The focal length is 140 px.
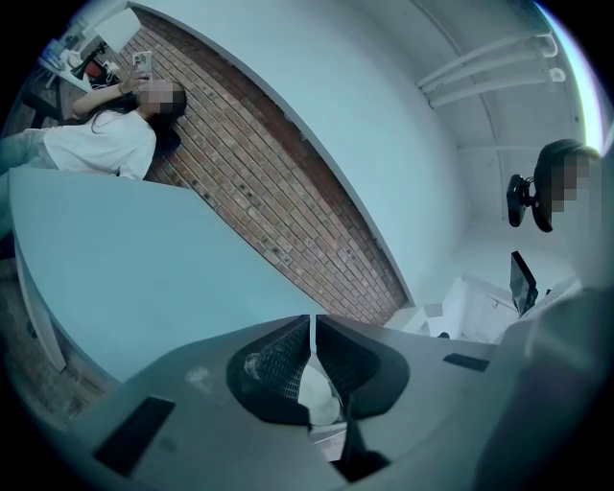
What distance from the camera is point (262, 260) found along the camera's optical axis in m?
0.832

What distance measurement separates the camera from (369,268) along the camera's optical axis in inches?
46.88

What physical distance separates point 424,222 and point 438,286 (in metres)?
0.848

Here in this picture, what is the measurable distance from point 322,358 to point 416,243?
140.2cm

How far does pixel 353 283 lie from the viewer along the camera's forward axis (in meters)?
1.173

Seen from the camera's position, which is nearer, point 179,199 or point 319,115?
point 179,199

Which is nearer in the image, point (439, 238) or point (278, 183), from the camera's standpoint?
point (278, 183)

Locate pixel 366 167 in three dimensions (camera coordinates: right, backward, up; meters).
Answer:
(0.355, -0.805, 0.485)

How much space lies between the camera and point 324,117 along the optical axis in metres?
0.657

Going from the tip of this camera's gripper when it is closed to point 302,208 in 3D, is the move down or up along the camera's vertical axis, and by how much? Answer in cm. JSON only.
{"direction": "up", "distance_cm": 28.5}

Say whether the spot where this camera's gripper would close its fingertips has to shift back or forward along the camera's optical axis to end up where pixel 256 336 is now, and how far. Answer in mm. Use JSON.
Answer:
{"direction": "back", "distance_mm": 39}

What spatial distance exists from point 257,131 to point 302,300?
104.9cm

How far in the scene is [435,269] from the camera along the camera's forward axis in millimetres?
1343

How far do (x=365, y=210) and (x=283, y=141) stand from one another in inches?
26.42

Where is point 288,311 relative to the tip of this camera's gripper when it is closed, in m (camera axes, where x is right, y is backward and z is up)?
(-0.092, -0.455, -0.220)

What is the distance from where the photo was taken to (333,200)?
37.23 inches

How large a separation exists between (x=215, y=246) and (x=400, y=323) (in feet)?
6.169

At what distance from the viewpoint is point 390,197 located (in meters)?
0.915

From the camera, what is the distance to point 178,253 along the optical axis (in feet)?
0.922

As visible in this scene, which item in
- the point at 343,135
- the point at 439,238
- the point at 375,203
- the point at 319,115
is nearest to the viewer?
the point at 319,115

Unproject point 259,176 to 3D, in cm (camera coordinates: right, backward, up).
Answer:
(-28.6, -77.5, 39.8)

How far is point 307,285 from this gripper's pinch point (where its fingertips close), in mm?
962

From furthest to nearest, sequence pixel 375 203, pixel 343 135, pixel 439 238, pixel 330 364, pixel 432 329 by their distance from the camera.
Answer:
pixel 432 329
pixel 439 238
pixel 375 203
pixel 343 135
pixel 330 364

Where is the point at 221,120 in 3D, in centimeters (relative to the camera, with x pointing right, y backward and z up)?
(-51.3, -61.5, 73.3)

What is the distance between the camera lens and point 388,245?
3.300 feet

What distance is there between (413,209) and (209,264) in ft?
4.407

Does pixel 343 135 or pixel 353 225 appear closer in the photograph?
pixel 343 135
